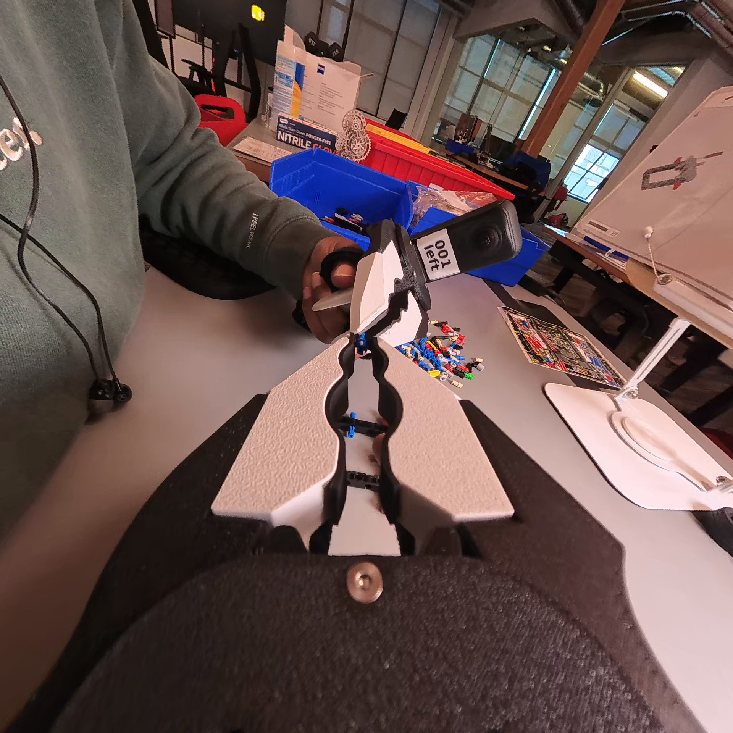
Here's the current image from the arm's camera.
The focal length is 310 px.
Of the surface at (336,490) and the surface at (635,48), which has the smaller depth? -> The surface at (336,490).
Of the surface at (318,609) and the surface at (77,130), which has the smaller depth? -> The surface at (318,609).
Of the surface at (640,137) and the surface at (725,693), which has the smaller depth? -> The surface at (725,693).
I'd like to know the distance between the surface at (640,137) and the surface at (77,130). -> ~231.9 inches.
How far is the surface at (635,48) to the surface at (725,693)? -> ~260.1 inches.
